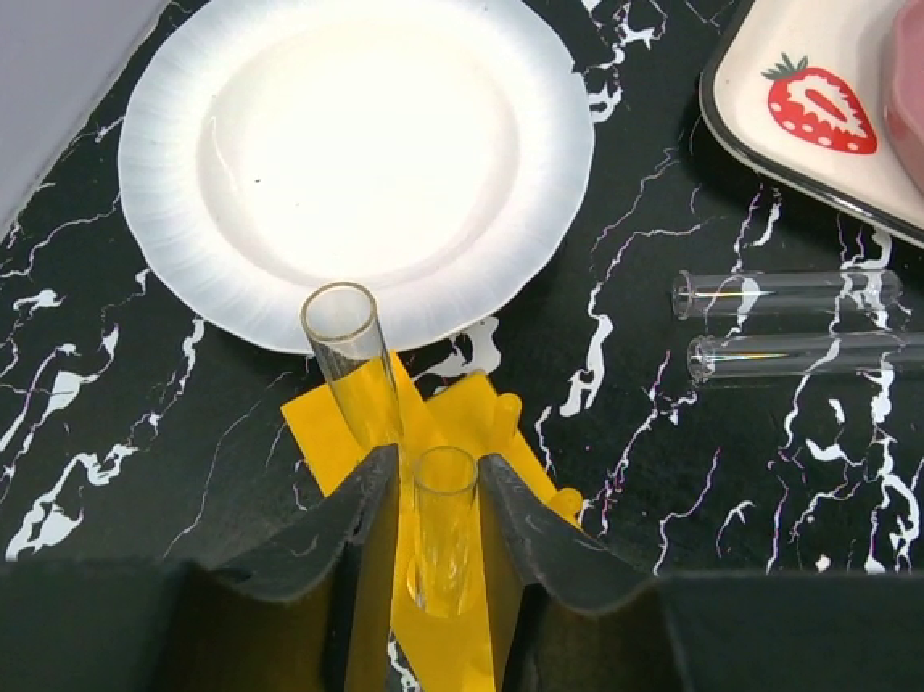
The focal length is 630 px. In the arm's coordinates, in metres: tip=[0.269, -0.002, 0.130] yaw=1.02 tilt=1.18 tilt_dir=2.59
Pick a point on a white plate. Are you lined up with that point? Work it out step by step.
White plate: pixel (395, 144)
Going straight down, the gripper lands at: (446, 522)
Offset right in the image ≈ -0.027 m
Offset up in the image ≈ 0.179 m
Image right, in the arm's axes = (cos(yaw), sin(yaw)) = (cos(1.02), sin(1.02)) = (0.523, 0.852)
Image up, in the arm's axes = (-sin(yaw), cos(yaw)) = (-0.852, 0.523)
Move = offset right × image right + offset up × image up = -0.027 × (0.523, 0.852) + 0.179 × (-0.852, 0.523) = (-0.167, 0.071) m
Target = tip + move = (0.269, -0.002) + (-0.167, 0.071) = (0.102, 0.069) m
Distance to move = √((-0.167)² + 0.071²) = 0.181 m
Lined up (within 0.02 m)? 0.181 ≥ 0.02, so no
